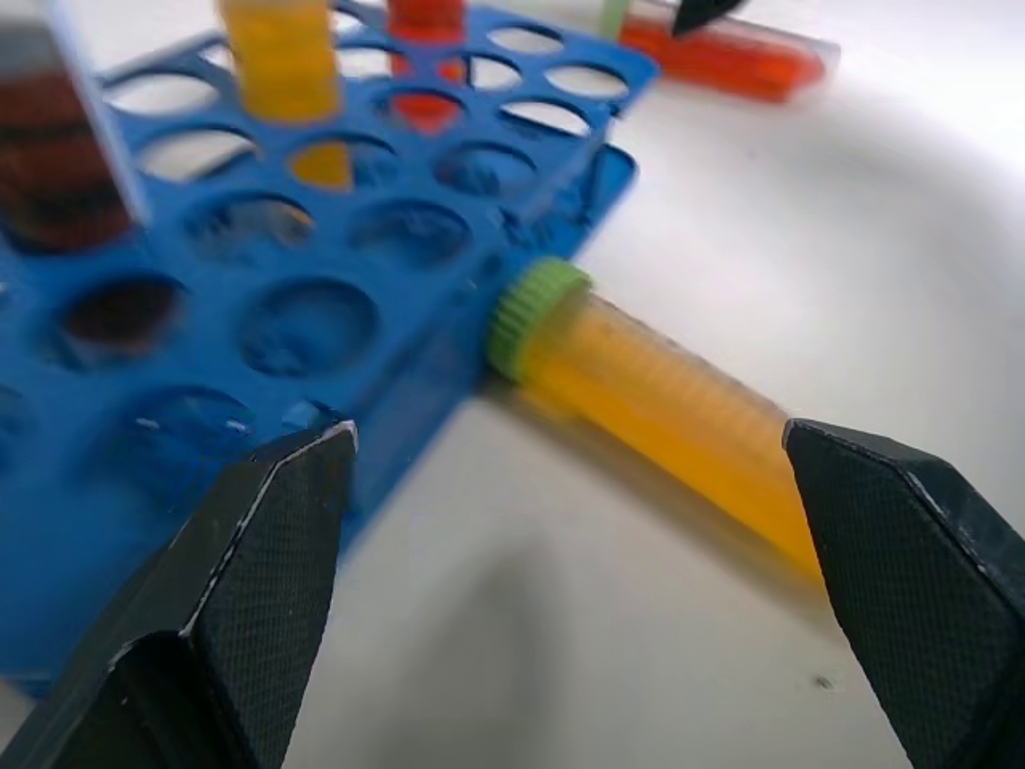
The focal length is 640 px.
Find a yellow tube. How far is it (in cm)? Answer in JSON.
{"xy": [578, 353], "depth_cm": 15.9}
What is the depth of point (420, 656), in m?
0.13
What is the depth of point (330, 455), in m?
0.09
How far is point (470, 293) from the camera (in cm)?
14.5
